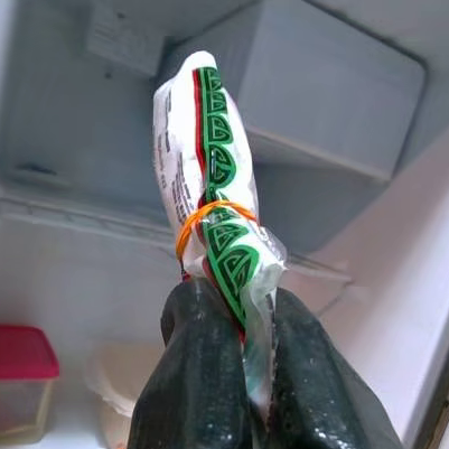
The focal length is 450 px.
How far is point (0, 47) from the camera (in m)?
0.201
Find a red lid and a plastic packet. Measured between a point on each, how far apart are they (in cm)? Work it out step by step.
Red lid: pixel (5, 352), depth ~ 36.3 cm
Plastic packet: pixel (200, 150), depth ~ 11.7 cm
Offset in the image plane ~ 18.8 cm
Depth offset = 36.3 - 11.7 = 24.6 cm
Straight-line distance = sqrt(offset in the image plane**2 + depth offset**2) = sqrt(18.8**2 + 24.6**2) = 31.0 cm
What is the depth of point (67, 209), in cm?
34.9
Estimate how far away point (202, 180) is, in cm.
11.2
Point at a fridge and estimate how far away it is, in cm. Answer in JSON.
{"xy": [21, 217], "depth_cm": 31.8}
